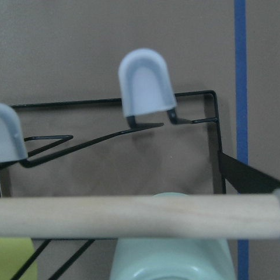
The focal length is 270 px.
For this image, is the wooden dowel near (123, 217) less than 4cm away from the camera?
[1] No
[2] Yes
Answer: 1
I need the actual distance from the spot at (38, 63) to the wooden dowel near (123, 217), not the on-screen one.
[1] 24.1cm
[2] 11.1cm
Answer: 1
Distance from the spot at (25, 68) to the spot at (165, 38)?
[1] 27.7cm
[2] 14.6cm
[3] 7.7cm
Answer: 2
